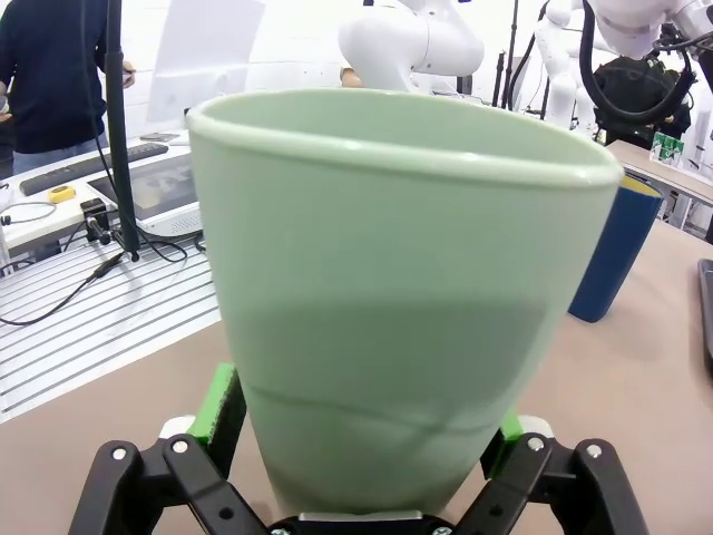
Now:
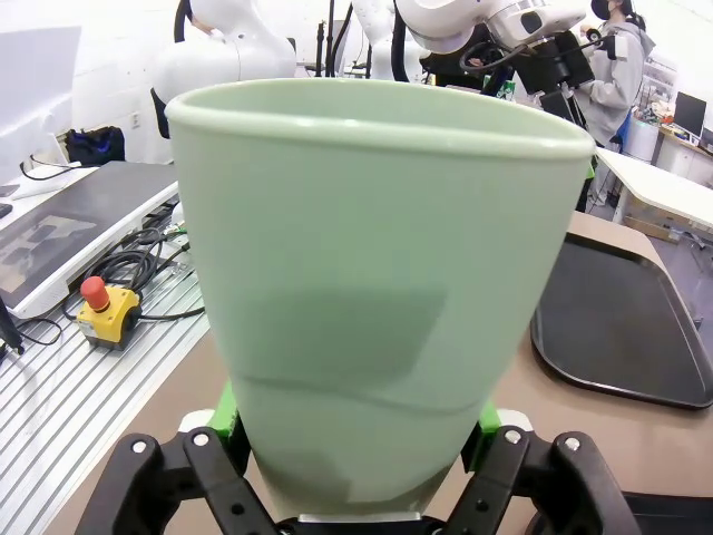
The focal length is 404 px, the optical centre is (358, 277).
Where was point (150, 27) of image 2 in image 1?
[332, 33]
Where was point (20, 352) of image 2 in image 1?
[134, 259]
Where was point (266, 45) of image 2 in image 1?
[457, 26]
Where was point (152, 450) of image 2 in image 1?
on the gripper
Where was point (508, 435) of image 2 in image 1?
on the gripper
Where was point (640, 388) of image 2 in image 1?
out of view
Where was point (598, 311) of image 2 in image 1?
out of view
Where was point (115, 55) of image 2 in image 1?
[294, 52]
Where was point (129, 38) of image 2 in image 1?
[310, 39]
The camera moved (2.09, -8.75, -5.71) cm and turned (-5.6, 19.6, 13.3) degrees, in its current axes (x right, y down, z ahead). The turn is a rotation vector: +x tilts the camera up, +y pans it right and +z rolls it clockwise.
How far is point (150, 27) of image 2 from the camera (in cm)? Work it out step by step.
Same point in image 1: (332, 33)
Lens distortion: too large to triangulate
Estimated depth ≈ 245.1 cm
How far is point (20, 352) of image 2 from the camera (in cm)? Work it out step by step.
Same point in image 1: (134, 259)
Lens distortion: too large to triangulate
Estimated depth ≈ 43.6 cm
